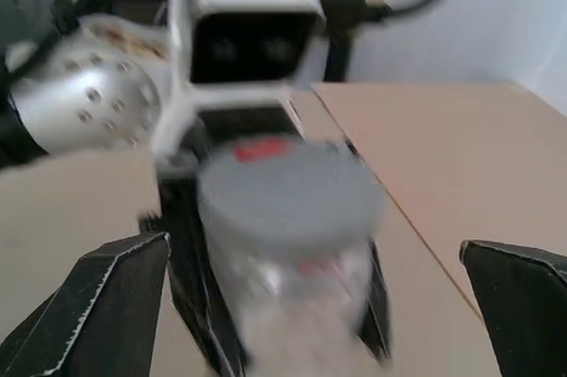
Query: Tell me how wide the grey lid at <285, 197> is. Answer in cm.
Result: 4.9 cm
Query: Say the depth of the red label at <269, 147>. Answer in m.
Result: 0.146 m
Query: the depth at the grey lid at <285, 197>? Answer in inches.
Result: 5.0 in
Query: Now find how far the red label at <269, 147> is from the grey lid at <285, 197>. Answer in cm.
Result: 2.5 cm
